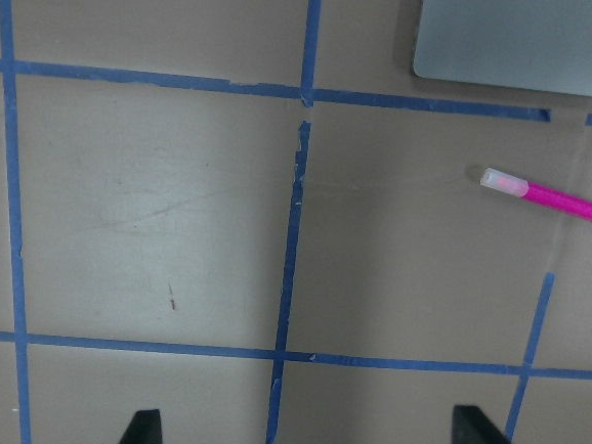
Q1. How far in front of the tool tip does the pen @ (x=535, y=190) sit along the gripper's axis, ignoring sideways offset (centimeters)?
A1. ~26.0 centimeters

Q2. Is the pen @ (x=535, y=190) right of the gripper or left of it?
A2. right

